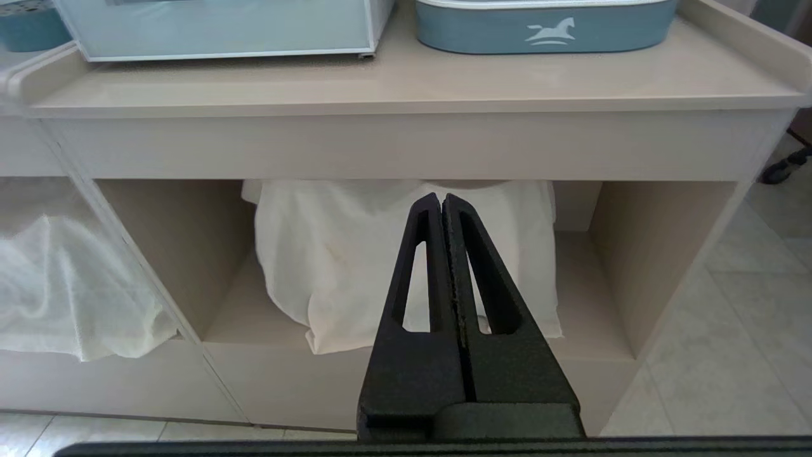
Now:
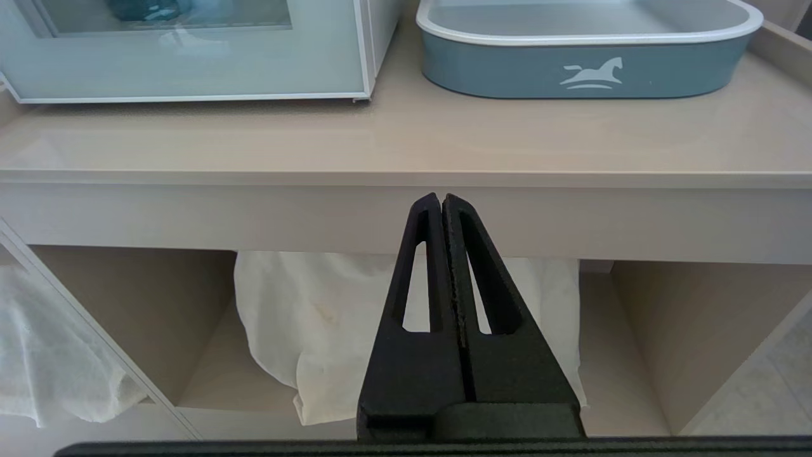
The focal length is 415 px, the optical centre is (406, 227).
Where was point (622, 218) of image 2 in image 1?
[571, 141]
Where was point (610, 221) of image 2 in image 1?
[562, 143]
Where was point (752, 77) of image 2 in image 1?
[682, 36]
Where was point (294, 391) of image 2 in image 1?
[306, 328]
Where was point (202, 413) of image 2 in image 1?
[225, 348]
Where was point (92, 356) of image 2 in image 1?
[128, 299]
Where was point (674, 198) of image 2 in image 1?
[609, 122]
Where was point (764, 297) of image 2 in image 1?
[698, 220]
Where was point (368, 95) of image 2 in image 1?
[372, 51]
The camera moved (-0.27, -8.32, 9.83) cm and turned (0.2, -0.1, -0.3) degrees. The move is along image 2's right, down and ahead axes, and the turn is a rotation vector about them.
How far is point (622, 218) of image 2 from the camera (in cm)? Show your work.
Match in image 1: (571, 141)
Lens distortion: small
Corrected for the turn = (571, 141) rotated by (-0.2, 0.1, 0.3) degrees = (572, 143)
Shift in y = 143 - 218 = -75 px
Pixels from centre = 143 - 227 = -84 px
Depth = (focal length * move down - pixels from centre * move ahead) / shift = (415 * (-8.32) - (-84) * 9.83) / (-75) = (-3452.8 - (-825.72)) / (-75) = -2627.08 / (-75) = 35.0 cm
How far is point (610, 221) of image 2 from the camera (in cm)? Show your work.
Match in image 1: (562, 143)
Lens distortion: small
Corrected for the turn = (562, 143) rotated by (-0.2, 0.1, 0.3) degrees = (563, 145)
Shift in y = 145 - 221 = -76 px
Pixels from centre = 145 - 227 = -82 px
Depth = (focal length * move down - pixels from centre * move ahead) / shift = (415 * (-8.32) - (-82) * 9.83) / (-76) = (-3452.8 - (-806.06)) / (-76) = -2646.74 / (-76) = 34.8 cm
